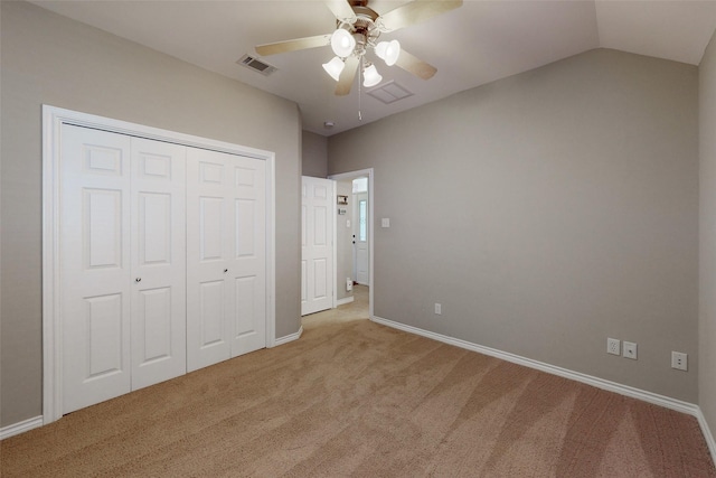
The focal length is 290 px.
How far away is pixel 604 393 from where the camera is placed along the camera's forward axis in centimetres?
230

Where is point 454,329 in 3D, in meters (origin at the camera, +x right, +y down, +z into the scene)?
(1.08, 1.01, 3.28)

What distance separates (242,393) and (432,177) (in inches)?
113

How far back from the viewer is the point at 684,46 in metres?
1.91

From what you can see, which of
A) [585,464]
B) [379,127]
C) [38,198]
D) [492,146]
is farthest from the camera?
[379,127]

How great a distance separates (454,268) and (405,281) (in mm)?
698

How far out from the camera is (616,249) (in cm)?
231

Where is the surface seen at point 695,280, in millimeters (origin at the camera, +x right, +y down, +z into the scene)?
(2343, 288, 2037)

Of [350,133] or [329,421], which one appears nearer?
[329,421]

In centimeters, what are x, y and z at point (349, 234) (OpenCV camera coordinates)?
(-15, -8, 507)

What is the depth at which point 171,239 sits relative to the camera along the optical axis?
2.56 meters

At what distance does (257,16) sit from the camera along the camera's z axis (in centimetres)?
201

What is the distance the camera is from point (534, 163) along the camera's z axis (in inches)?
106

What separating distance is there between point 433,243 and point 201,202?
8.16ft

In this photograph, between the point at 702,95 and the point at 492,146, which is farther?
the point at 492,146

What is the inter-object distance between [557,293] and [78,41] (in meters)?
4.22

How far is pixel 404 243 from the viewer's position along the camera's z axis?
374 centimetres

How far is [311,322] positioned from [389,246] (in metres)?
1.49

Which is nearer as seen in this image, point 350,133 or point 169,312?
point 169,312

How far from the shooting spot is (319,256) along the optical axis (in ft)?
14.8

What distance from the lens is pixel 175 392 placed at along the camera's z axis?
7.67ft

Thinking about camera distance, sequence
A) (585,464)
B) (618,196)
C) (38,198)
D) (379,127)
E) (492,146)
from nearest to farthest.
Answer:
1. (585,464)
2. (38,198)
3. (618,196)
4. (492,146)
5. (379,127)

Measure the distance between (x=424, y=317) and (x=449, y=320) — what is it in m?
0.32
